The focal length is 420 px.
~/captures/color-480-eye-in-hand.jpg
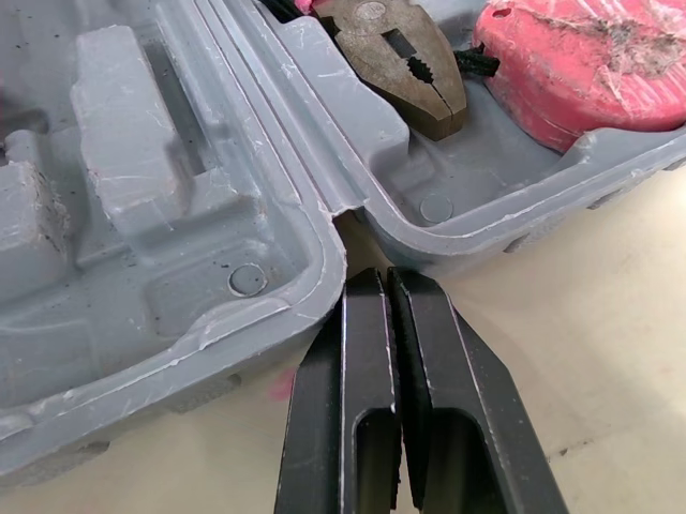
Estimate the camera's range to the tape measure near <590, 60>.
10.5 cm.

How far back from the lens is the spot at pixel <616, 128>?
9.5 cm.

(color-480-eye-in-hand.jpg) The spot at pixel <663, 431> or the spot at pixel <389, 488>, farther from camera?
The spot at pixel <663, 431>.

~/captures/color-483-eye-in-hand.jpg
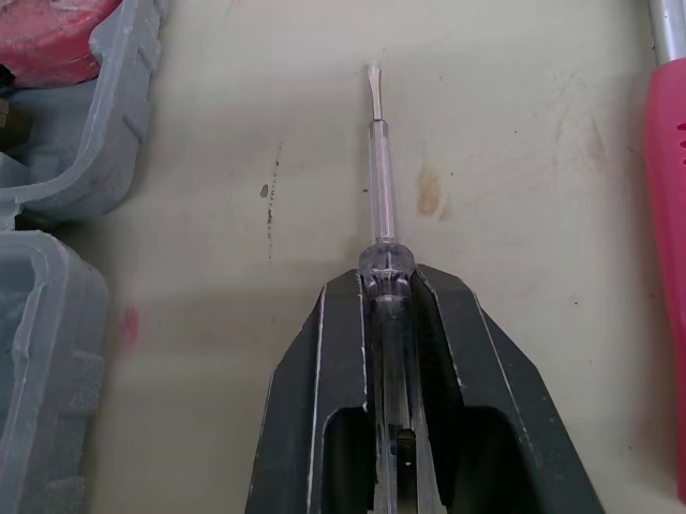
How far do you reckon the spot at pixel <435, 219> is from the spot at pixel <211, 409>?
7.0 cm.

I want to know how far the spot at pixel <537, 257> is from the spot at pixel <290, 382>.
6.6 cm.

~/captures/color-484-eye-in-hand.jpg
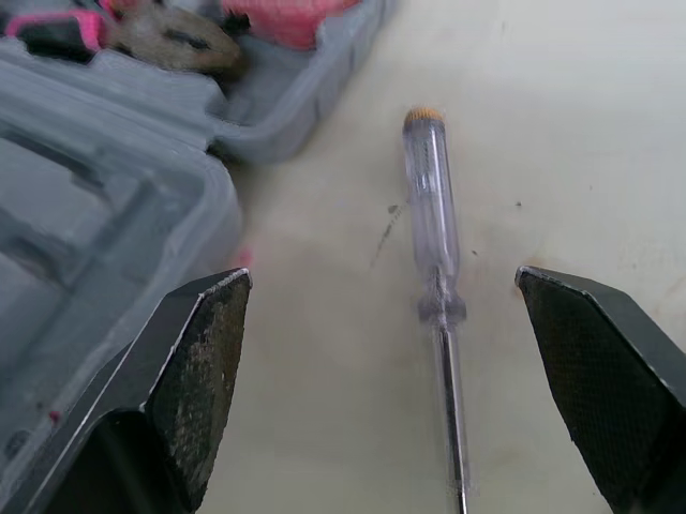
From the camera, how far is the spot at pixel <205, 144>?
12.5 cm.

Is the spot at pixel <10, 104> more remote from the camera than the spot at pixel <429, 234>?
Yes.

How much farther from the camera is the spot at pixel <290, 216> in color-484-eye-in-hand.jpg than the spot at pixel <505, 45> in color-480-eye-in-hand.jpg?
2.3 cm.

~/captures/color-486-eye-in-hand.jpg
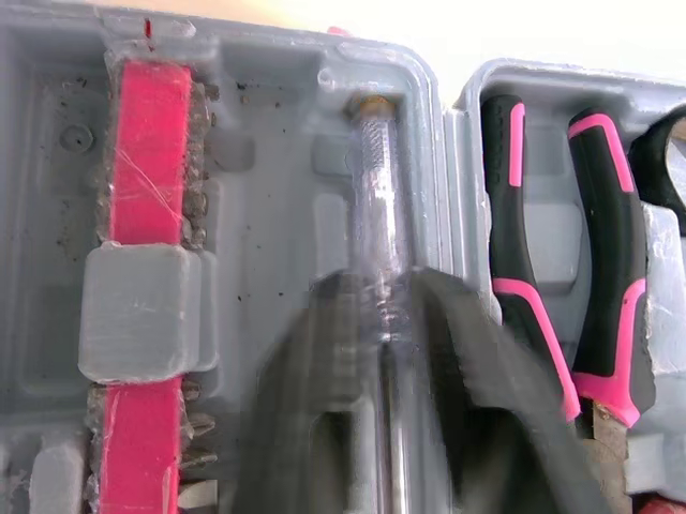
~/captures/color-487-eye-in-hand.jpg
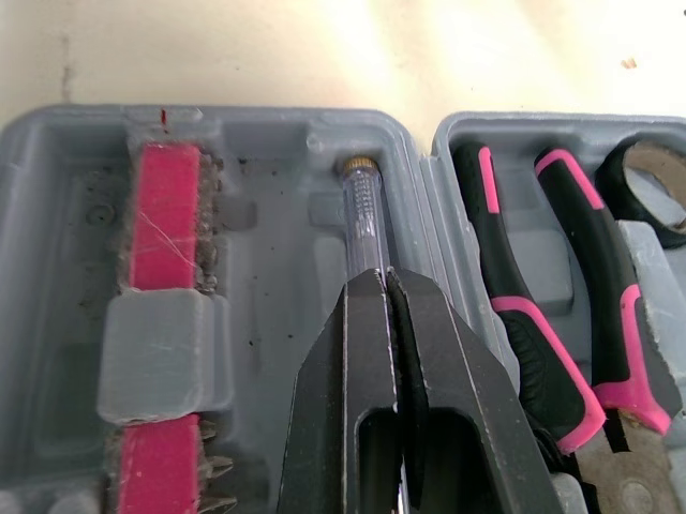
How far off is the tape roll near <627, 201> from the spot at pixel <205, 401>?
15.2 cm.

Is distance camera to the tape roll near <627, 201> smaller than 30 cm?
Yes.

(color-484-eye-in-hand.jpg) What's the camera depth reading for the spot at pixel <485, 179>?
13.1 cm.

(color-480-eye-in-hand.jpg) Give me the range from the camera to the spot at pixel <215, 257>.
9.1 cm.

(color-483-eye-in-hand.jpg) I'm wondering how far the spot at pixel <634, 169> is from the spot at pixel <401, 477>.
9.2 cm.

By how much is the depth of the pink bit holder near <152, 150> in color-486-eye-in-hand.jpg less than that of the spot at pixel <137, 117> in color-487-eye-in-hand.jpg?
2.2 cm.

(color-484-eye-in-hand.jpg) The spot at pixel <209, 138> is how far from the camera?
12.7 cm.

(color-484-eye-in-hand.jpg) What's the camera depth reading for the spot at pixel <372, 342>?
11.4 cm.

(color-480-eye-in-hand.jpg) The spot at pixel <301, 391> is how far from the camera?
6.4 cm.

